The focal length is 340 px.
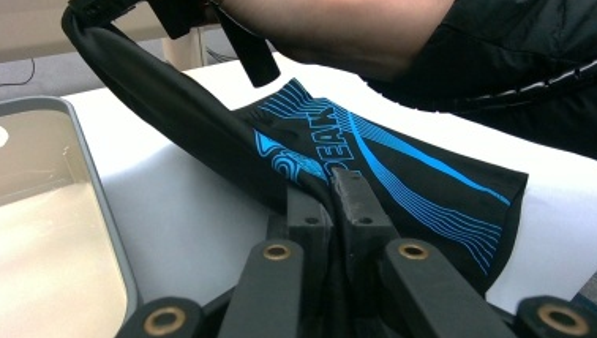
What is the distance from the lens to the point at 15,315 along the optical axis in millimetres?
230

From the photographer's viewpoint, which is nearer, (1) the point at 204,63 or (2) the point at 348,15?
(2) the point at 348,15

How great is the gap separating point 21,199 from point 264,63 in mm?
264

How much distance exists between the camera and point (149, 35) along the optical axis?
1.628 metres

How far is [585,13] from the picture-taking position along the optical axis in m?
0.178

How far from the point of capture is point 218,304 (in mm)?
67

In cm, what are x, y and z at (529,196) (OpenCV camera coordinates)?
(24.6, 2.9, 36.4)

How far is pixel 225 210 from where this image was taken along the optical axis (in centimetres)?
32.4

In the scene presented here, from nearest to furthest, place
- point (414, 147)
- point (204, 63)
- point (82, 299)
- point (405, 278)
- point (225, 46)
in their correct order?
point (405, 278) < point (82, 299) < point (414, 147) < point (204, 63) < point (225, 46)

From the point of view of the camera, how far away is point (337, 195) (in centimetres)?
9.8

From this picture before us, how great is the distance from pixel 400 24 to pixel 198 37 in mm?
1760

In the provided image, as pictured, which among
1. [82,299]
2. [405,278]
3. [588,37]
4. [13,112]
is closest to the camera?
[405,278]

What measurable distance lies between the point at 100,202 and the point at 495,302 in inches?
11.39

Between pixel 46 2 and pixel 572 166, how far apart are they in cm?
172.7

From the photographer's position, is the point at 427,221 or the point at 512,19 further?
the point at 427,221

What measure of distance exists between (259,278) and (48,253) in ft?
0.943

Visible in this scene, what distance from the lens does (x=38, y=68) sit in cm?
205.6

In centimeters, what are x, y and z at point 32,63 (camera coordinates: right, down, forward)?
(-162.5, -64.2, 206.7)

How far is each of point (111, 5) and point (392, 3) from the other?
181 millimetres

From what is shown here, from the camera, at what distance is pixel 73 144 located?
31.2 cm

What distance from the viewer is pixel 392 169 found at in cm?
37.4

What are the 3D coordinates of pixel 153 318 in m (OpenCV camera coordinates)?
(-0.024, 0.025, 0.057)

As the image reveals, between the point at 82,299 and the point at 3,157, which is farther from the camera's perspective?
the point at 3,157
